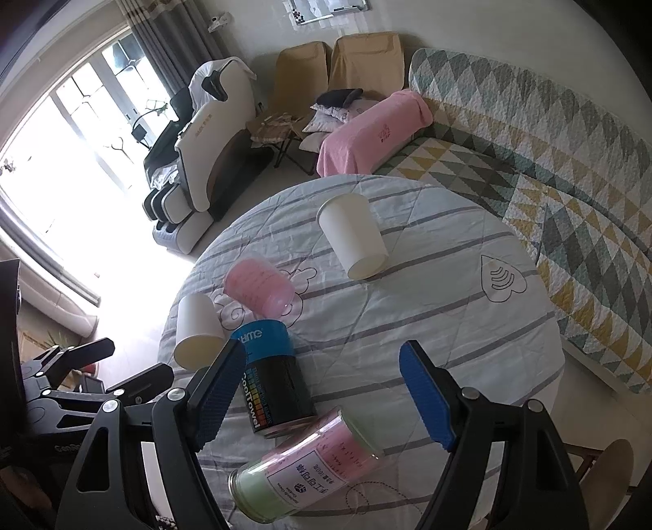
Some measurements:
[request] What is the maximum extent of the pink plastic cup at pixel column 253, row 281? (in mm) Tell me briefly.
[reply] I make the pink plastic cup at pixel column 253, row 281 about 82 mm.
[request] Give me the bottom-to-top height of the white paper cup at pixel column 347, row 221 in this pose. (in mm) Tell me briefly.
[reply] Its top is 63 mm up.
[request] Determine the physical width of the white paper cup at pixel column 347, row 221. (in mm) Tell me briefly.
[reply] Around 57 mm, I'd say.
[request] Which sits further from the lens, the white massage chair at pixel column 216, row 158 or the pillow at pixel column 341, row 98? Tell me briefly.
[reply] The white massage chair.
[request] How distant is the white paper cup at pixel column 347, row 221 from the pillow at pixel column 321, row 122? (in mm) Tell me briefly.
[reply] Close to 1191 mm.
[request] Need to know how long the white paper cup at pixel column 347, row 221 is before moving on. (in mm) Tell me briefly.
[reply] I'd guess 102 mm.
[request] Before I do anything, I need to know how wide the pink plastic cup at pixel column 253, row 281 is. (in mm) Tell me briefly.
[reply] That'd be about 58 mm.
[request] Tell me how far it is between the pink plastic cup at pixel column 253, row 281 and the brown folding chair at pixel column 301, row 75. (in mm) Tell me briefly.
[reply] Roughly 1791 mm in a straight line.
